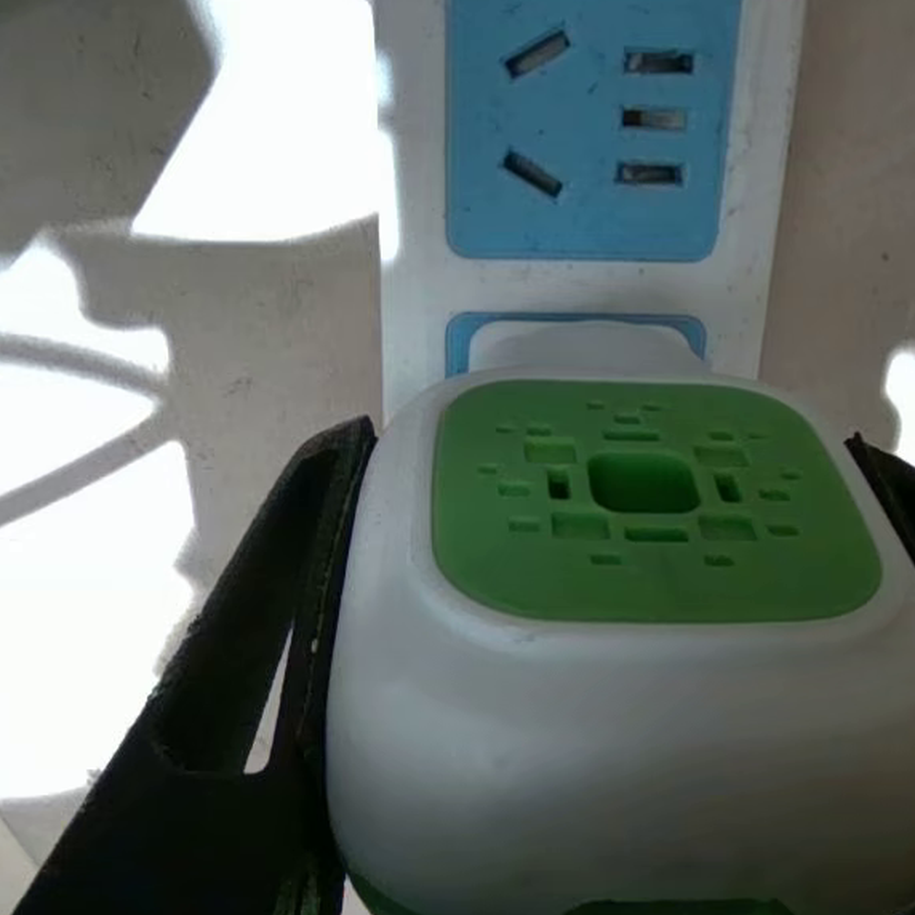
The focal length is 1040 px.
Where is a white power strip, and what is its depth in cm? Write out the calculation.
Pixel: (439, 287)
Endpoints: (394, 171), (783, 171)
Apparent size = 783 - 394 = 389 px
Real size ≈ 5.5 cm
Distance = focal length · real size / apparent size = 1040 · 5.5 / 389 = 14.7 cm
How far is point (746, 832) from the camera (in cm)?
7.3
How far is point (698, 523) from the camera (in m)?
0.087
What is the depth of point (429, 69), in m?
0.137
